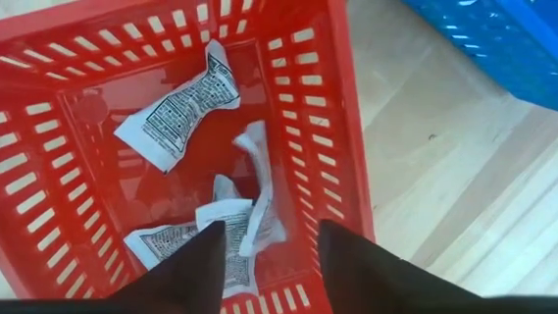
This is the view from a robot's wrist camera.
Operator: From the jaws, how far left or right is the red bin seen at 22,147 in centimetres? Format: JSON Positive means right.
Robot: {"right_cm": -9}
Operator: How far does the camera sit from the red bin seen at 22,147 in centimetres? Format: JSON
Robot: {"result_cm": 11}
